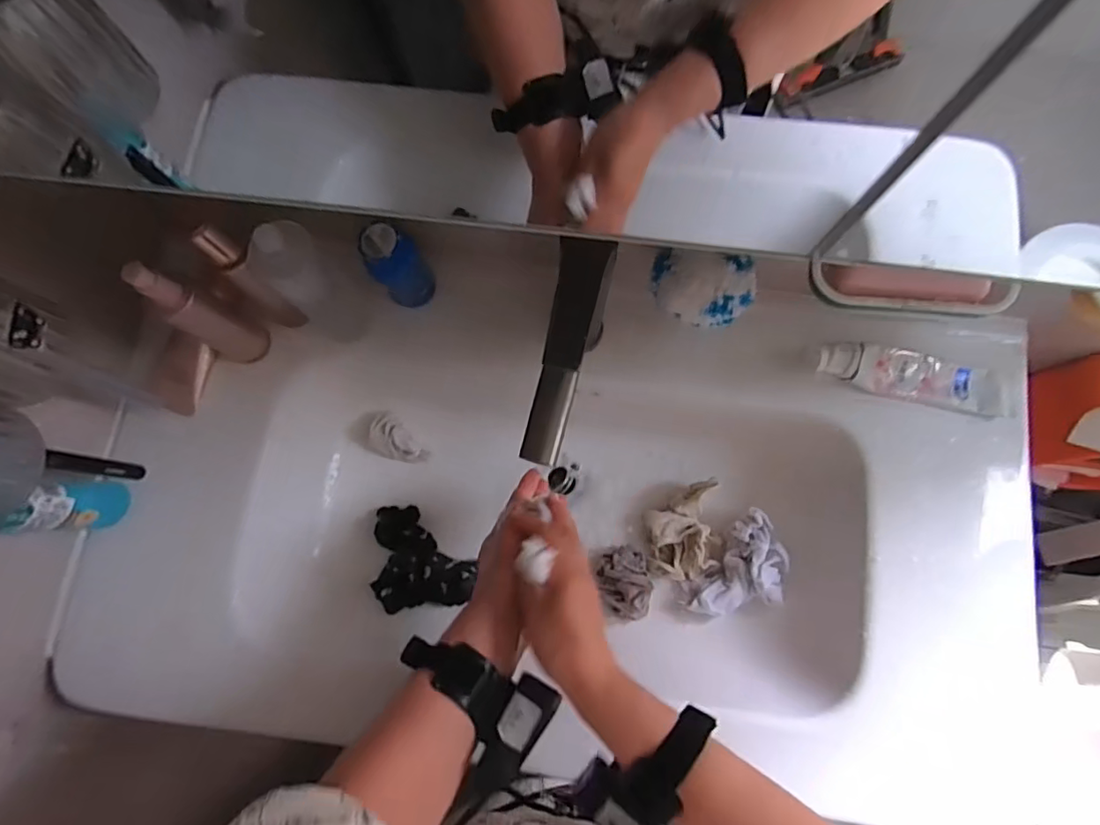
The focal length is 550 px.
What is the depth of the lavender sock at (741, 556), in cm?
59.9
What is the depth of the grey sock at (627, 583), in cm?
59.2
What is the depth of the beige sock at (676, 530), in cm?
61.9
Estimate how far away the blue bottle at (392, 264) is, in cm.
53.1
